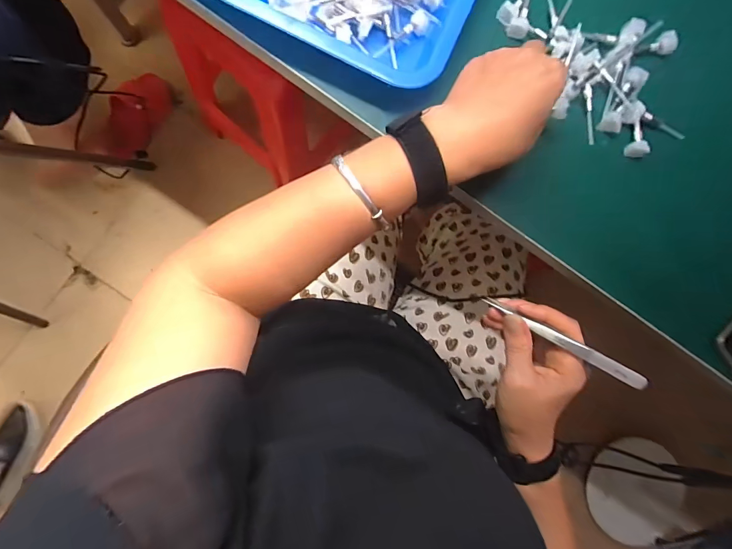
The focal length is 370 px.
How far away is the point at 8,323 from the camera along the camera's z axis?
1.033m

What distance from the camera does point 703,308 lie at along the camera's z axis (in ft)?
1.233

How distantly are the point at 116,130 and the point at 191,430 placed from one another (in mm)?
1080

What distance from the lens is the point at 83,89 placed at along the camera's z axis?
2.335 feet

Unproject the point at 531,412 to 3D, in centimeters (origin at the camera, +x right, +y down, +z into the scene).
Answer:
(14.2, 11.9, 32.1)

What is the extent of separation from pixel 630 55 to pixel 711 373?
31.5 cm

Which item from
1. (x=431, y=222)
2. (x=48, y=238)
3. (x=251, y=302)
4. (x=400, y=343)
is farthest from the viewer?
(x=48, y=238)

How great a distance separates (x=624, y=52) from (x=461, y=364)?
1.304ft

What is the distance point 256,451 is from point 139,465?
7.8cm

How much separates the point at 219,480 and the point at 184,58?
80.5 centimetres

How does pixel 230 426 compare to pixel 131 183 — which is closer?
pixel 230 426

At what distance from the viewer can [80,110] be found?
735 mm

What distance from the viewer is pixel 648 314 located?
46.9cm

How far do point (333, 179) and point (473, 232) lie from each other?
438 millimetres

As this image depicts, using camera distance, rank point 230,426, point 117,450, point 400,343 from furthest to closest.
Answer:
point 400,343, point 230,426, point 117,450

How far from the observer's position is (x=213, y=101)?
84.2 centimetres

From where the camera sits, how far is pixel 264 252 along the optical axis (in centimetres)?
23.6

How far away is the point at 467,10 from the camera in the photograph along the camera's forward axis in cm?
32.4

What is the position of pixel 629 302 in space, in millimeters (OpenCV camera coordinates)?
(347, 36, 492)

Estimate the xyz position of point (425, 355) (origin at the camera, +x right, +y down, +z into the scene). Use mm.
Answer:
(77, 106, 490)

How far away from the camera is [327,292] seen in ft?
1.742

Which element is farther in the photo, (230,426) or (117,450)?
(230,426)

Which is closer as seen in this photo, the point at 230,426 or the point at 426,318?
the point at 230,426
